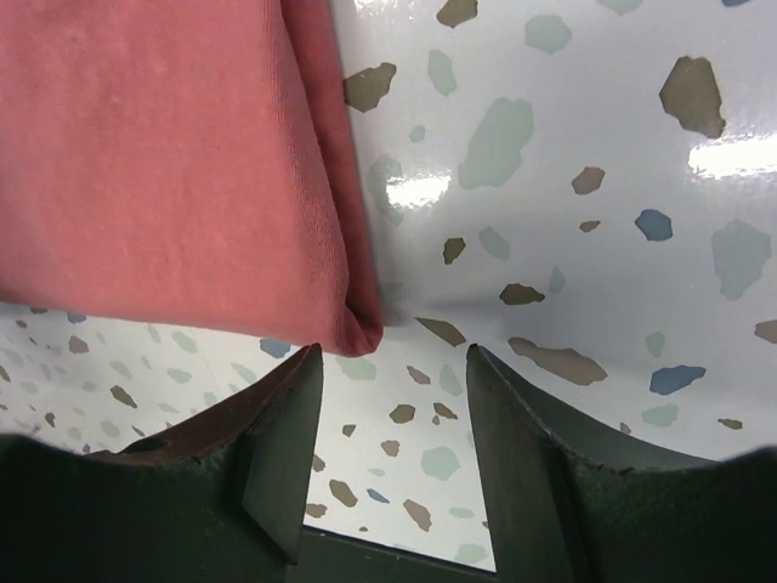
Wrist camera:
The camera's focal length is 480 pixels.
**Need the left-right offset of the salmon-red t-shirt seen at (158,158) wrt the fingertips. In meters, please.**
left 0.081 m

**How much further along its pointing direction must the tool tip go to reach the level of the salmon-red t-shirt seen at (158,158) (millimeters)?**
59 mm

